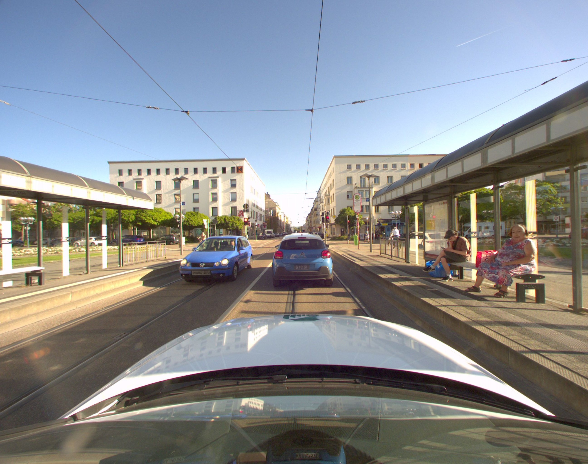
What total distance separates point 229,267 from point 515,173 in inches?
285

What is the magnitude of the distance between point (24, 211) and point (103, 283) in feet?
259

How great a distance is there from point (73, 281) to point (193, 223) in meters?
33.9

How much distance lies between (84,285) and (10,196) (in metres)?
2.90

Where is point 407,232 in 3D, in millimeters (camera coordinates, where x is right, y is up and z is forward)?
(4260, -71, 8564)

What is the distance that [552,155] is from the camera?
366 cm

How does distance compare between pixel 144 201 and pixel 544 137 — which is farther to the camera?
pixel 144 201

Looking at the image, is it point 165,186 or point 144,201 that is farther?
point 165,186

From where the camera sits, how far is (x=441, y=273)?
569cm

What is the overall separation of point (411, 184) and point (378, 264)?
123 inches

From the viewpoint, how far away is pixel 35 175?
15.7 feet

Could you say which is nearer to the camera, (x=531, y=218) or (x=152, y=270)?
(x=531, y=218)

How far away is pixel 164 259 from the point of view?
11222mm

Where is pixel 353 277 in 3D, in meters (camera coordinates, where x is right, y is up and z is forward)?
(1.82, -1.52, 7.18)

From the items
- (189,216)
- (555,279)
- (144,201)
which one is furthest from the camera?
(189,216)

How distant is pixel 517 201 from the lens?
55569 millimetres

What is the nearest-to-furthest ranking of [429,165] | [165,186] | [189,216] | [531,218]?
1. [531,218]
2. [429,165]
3. [189,216]
4. [165,186]

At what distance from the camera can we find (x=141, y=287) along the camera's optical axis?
6.36m

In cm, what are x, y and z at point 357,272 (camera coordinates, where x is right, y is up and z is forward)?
(201, -140, 748)

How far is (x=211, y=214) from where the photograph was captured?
159ft

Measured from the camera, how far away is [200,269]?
679 centimetres

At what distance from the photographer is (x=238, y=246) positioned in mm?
7939

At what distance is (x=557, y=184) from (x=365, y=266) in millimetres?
74617
